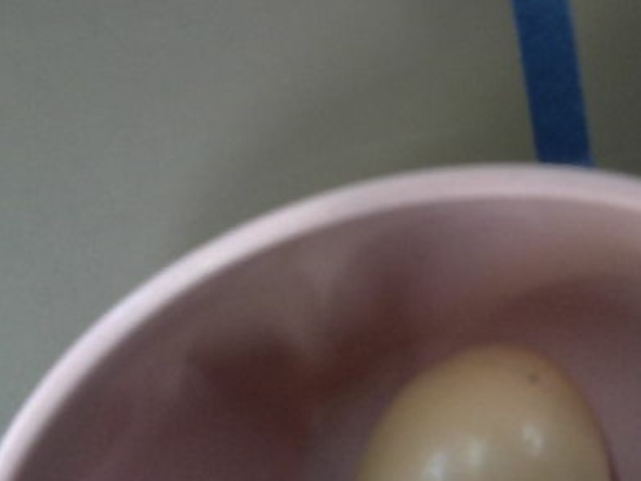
Estimate how far from the lens the surface at (x=462, y=117) is. Roughly is fine. Don't use digits.
Five inches

The surface at (x=623, y=353) and the surface at (x=519, y=219): which is further from the camera?
The surface at (x=623, y=353)

Now find how far the surface at (x=458, y=412) is from the surface at (x=117, y=323). Roughly is fine. Don't use digits.
Two inches

In this picture, how far from the camera is the surface at (x=458, y=412)? Roughly is fine. Don't use digits.
Five inches

Distance of the surface at (x=53, y=228) from camera < 4 inches? Yes or no?
No

Which is the far one, the surface at (x=117, y=323) or the surface at (x=407, y=373)?
The surface at (x=407, y=373)

Judging from the image, how far is the surface at (x=623, y=353) from the surface at (x=53, y=228)? Roughly is fine. Don't use digits.
Four inches

distance the surface at (x=407, y=373) and the surface at (x=462, y=117)
Roughly is fine. Don't use digits.
Two inches

